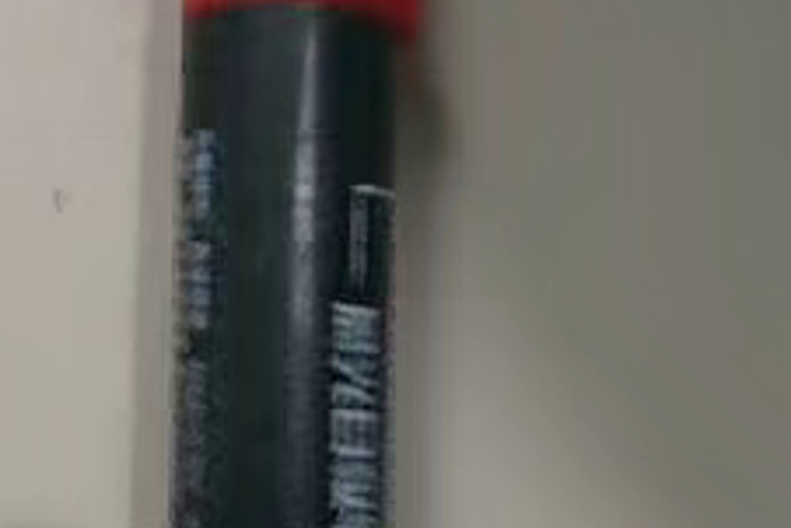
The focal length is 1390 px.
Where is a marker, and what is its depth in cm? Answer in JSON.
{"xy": [278, 431], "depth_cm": 10.6}
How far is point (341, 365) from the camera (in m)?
0.11
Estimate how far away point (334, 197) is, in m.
0.11
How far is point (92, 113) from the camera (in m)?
0.12
